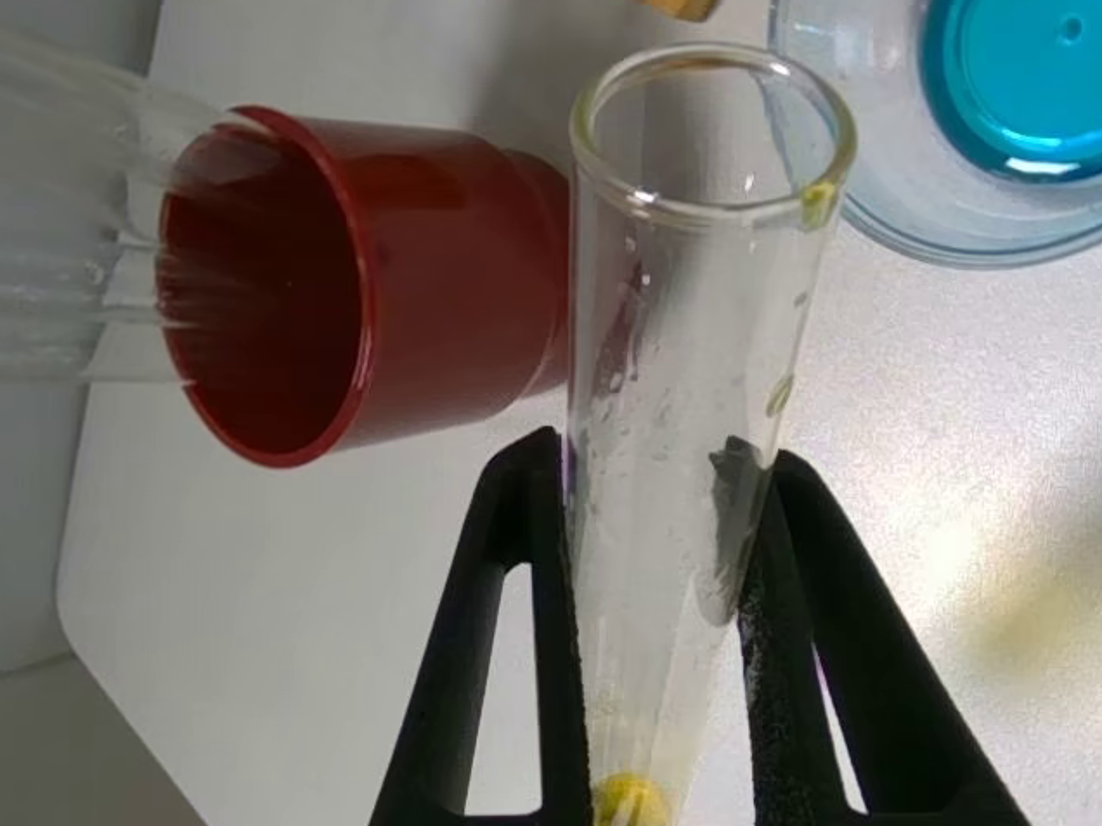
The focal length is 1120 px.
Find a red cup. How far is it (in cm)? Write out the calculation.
Location: (364, 238)
Opposite edges: (358, 444), (372, 125)
Apparent span = √((372 - 358)² + (444 - 125)²) = 319 px
Physical span ≈ 7.3 cm
Distance from the camera = focal length · physical span / apparent span = 1120 · 7.3 / 319 = 25.6 cm
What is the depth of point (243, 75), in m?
0.39
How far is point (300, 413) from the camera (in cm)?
28.7
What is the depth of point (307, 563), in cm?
42.2
